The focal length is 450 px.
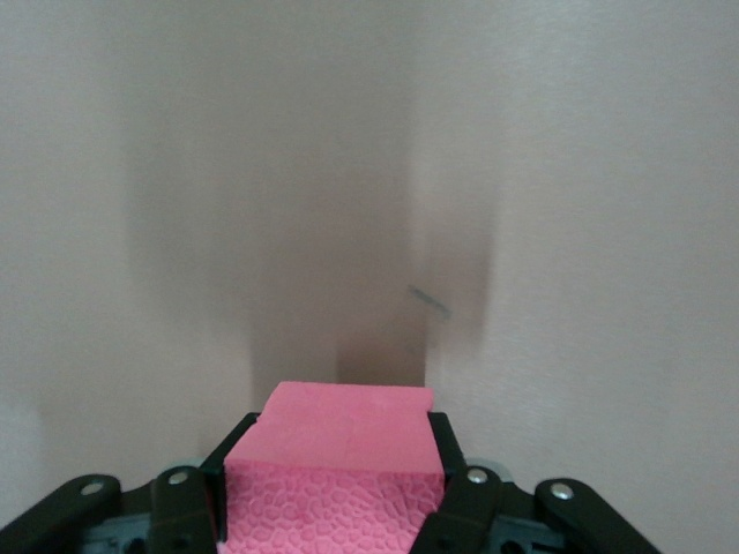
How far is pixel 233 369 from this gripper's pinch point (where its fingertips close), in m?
0.062

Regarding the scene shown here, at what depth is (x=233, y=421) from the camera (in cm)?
19.6

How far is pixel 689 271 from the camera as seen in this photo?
0.165 m

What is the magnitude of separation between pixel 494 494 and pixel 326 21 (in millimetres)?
165

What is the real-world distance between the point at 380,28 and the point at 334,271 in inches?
3.63

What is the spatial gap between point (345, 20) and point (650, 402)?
18.7cm

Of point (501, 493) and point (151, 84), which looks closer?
point (501, 493)

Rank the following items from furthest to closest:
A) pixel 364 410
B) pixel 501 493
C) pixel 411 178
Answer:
pixel 411 178 → pixel 364 410 → pixel 501 493

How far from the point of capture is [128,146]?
0.592 ft

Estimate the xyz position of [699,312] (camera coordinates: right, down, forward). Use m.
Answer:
(0.123, 0.011, 0.167)

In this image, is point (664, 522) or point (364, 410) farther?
point (664, 522)

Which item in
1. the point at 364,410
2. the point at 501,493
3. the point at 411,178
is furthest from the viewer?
the point at 411,178

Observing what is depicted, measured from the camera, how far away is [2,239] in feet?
0.635

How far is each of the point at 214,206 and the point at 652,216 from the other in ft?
0.551

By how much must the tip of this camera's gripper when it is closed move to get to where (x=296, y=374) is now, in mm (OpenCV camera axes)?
(-22, -23, 25)

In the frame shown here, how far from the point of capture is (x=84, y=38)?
17.5 centimetres

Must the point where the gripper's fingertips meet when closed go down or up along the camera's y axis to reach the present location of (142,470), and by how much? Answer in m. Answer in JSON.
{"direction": "down", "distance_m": 0.025}

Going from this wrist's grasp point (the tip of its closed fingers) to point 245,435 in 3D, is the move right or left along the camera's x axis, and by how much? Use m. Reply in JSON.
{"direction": "left", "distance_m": 0.026}

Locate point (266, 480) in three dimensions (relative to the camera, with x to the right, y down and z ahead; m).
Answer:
(-0.027, 0.051, 0.114)

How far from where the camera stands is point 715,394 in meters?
0.171

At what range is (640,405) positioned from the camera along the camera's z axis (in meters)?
0.175

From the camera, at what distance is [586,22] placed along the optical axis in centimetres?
15.5

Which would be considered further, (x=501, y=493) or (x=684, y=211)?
(x=684, y=211)

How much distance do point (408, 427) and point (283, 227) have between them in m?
0.091

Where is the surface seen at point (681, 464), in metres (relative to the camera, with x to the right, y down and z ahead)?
(0.123, 0.073, 0.177)

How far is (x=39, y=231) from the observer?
0.627 ft

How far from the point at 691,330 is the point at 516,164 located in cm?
9.2
